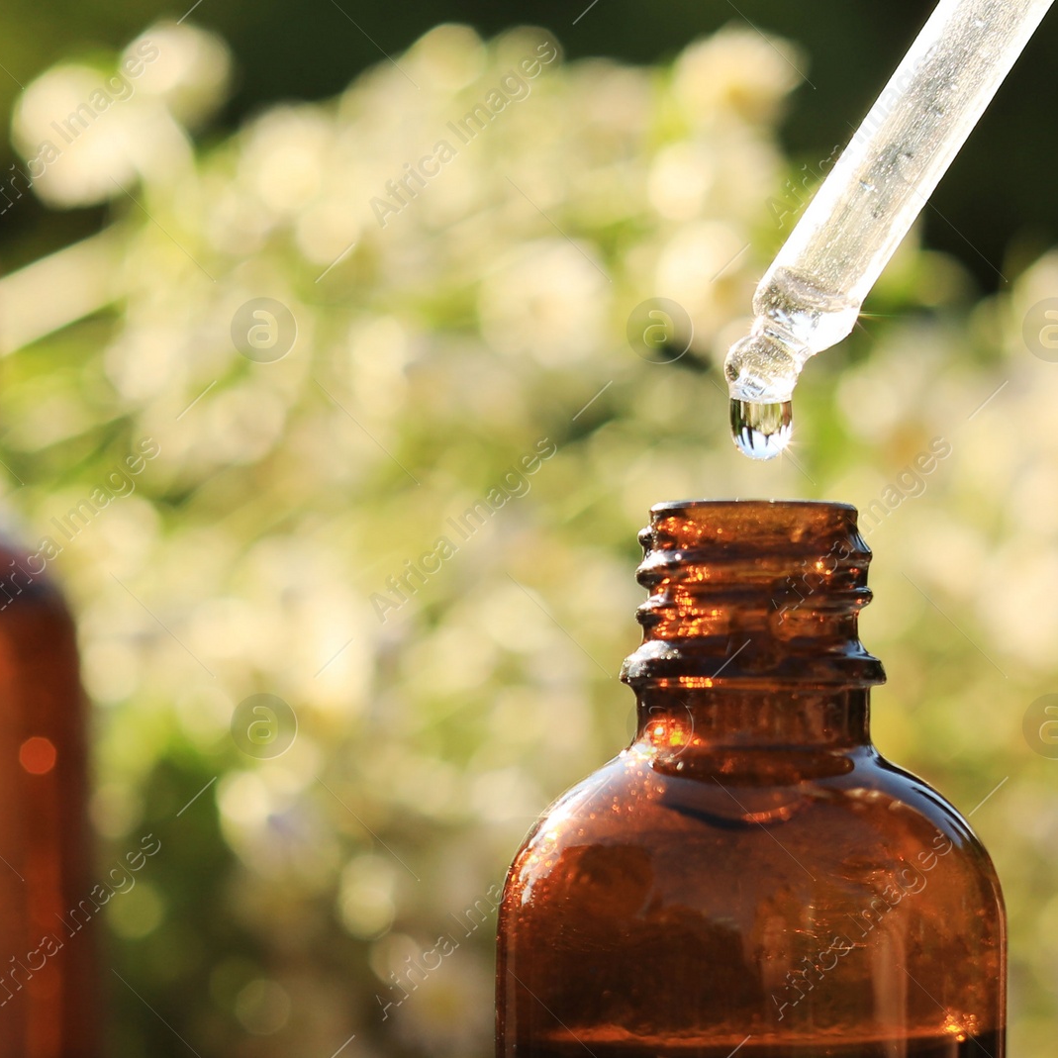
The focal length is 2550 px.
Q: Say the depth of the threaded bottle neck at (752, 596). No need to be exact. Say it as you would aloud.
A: nineteen centimetres
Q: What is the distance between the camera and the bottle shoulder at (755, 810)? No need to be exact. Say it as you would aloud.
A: eighteen centimetres
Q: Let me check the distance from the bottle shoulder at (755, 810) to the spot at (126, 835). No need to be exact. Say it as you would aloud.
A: sixteen centimetres
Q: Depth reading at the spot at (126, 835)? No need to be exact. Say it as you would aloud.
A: thirty-two centimetres
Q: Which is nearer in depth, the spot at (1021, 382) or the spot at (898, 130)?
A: the spot at (898, 130)
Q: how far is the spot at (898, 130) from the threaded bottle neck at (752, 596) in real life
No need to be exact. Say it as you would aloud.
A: four centimetres
